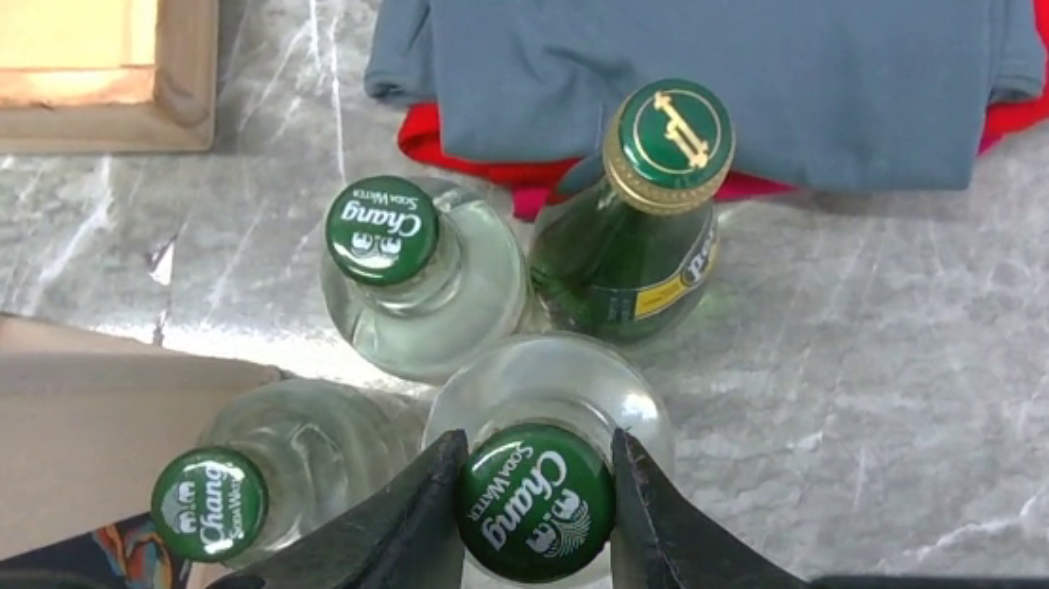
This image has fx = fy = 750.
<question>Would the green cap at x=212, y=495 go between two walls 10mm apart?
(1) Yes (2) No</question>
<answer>(2) No</answer>
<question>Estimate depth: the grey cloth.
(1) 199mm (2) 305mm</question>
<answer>(2) 305mm</answer>
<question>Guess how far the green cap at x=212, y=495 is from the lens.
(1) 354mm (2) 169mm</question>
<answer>(2) 169mm</answer>
